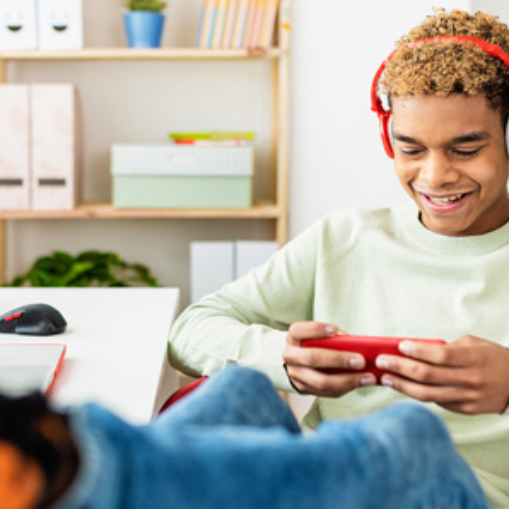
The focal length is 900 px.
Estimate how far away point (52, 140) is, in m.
2.506
